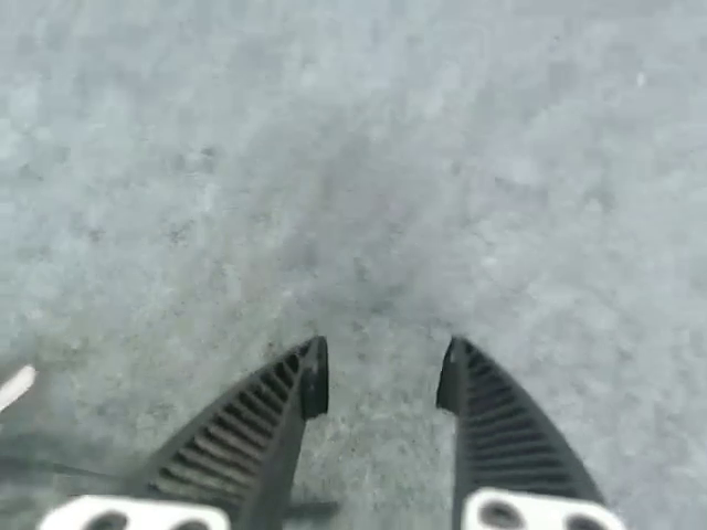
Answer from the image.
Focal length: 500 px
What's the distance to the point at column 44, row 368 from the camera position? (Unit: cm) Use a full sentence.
From where the picture was taken, the point at column 44, row 368 is about 15.1 centimetres away.

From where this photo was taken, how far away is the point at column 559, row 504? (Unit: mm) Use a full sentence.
In this image, the depth of the point at column 559, row 504 is roughly 74 millimetres.

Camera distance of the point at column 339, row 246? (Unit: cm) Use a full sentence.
The distance from the camera to the point at column 339, row 246 is 18.7 centimetres.

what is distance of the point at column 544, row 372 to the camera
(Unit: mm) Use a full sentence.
From the lens, the point at column 544, row 372 is about 187 millimetres away.

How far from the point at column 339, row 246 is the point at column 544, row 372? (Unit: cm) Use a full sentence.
Going straight from the point at column 544, row 372 to the point at column 339, row 246 covers 9.0 centimetres.

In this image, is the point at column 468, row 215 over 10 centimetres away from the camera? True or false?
true

